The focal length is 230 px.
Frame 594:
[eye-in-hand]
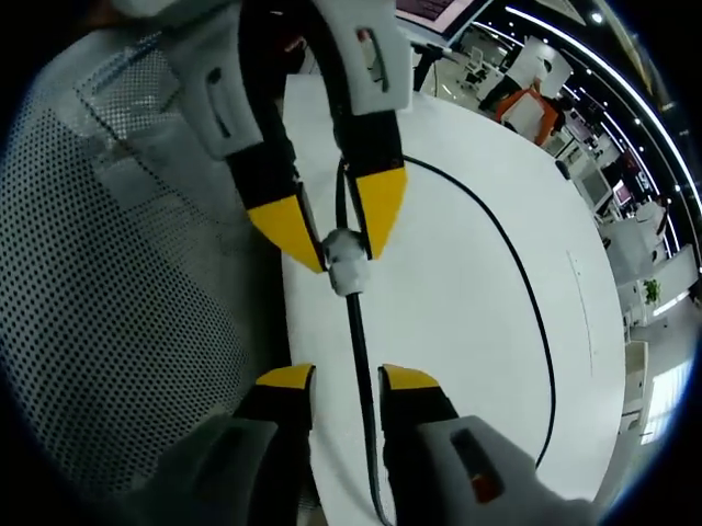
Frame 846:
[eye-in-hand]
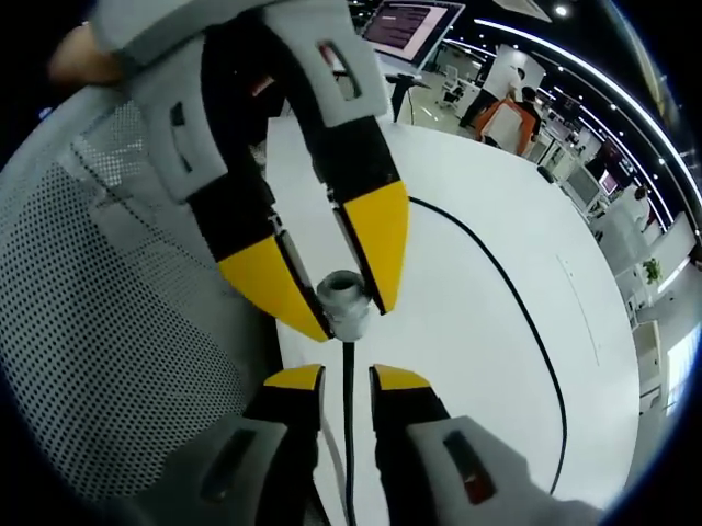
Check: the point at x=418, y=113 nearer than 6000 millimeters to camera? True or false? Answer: true
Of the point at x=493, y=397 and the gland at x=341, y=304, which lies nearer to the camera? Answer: gland at x=341, y=304
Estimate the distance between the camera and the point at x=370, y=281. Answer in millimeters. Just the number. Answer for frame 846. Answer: 83
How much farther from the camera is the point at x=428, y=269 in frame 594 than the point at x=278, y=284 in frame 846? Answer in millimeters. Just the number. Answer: 160
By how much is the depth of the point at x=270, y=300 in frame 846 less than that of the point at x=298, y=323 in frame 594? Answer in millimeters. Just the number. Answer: 108
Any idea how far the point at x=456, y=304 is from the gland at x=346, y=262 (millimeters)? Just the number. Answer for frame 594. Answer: 166
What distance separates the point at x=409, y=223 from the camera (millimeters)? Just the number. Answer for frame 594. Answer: 248
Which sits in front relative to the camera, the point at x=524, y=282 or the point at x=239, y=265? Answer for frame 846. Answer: point at x=239, y=265
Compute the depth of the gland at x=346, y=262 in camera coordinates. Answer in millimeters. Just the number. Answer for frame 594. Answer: 108
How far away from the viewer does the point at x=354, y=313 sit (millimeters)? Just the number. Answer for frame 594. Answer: 109
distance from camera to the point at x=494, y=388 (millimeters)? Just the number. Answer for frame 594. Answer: 195
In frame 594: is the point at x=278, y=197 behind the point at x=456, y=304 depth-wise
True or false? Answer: false
